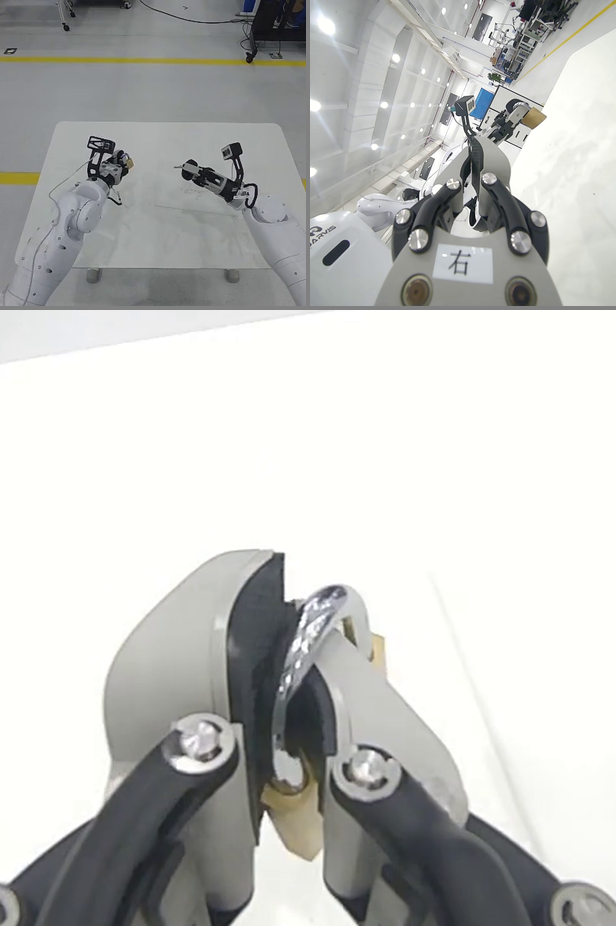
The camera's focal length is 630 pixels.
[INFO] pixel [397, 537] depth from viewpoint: 0.33 m
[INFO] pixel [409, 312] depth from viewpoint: 0.42 m
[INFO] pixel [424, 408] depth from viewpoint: 0.38 m
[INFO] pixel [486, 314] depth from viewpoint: 0.43 m
